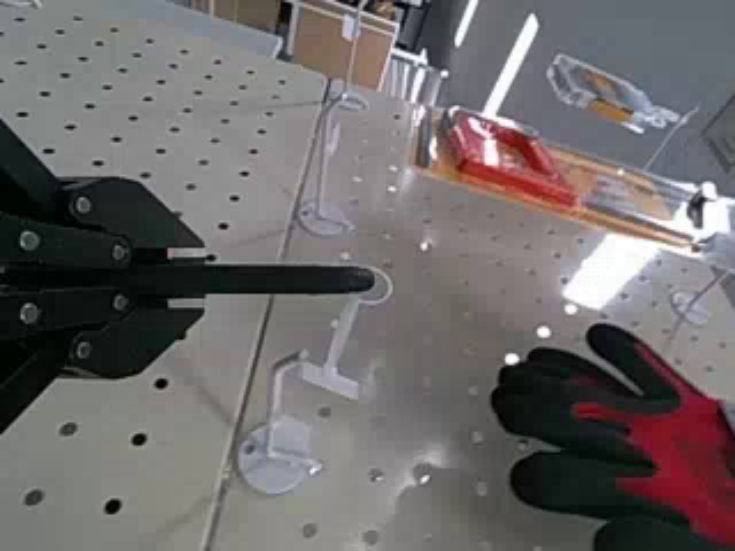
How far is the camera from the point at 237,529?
21.6cm

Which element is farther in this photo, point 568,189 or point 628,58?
point 628,58

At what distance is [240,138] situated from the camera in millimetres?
392

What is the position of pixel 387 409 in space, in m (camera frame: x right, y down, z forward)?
(0.011, 0.074, 0.272)

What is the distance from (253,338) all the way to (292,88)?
0.911 ft

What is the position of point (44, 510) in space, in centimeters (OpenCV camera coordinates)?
(-12.6, 9.3, 20.4)

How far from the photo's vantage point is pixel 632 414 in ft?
0.72

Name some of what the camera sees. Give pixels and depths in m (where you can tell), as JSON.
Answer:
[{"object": "carded packages", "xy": [520, 157]}, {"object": "pegboard", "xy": [194, 138], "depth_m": 0.377}]

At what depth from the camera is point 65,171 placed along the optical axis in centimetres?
32.2

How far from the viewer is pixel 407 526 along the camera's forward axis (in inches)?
9.20

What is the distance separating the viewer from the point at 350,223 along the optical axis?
14.22 inches

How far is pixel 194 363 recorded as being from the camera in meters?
0.26

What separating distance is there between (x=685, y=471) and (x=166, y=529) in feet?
0.74

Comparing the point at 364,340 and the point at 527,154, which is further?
the point at 527,154

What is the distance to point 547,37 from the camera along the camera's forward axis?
2675mm

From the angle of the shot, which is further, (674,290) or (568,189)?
(674,290)

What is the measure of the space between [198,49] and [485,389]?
0.39 meters

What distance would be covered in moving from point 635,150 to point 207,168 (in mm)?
2032
